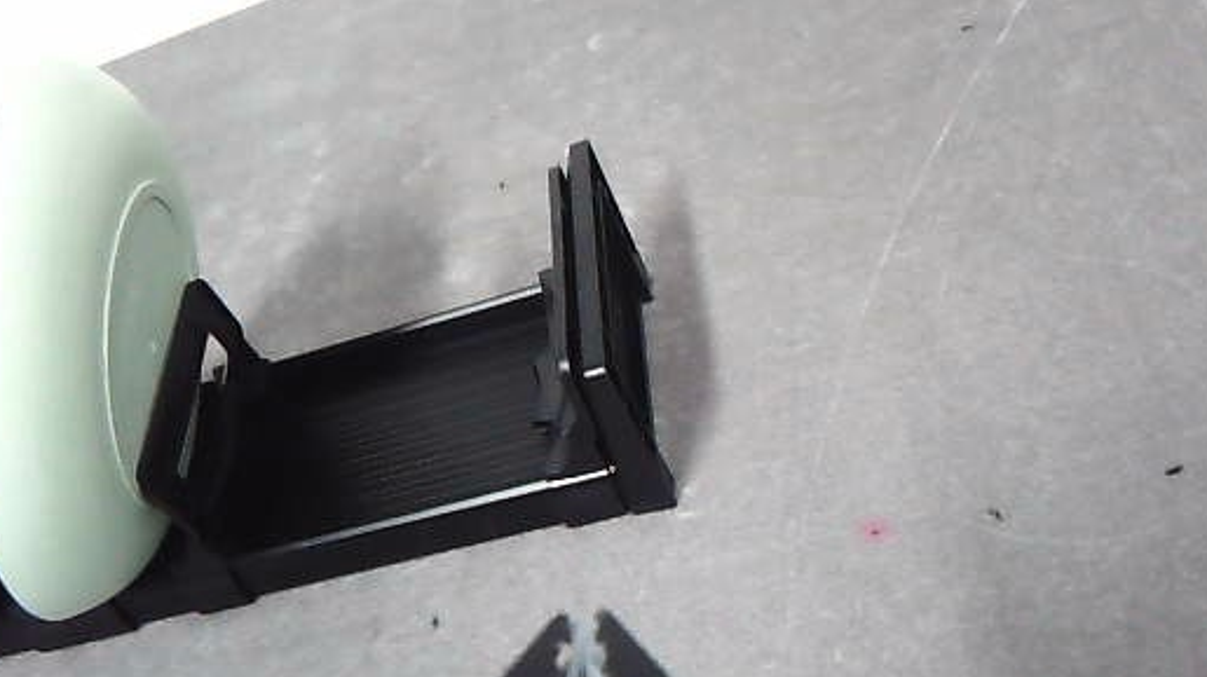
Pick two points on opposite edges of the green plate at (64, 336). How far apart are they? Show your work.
Actual span ≈ 18.1 cm
Edge pixels: (35, 616), (96, 69)
Apparent span = √((96 − 35)² + (616 − 69)²) = 550 px
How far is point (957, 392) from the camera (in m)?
0.367
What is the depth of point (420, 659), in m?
0.381
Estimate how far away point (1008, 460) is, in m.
0.346
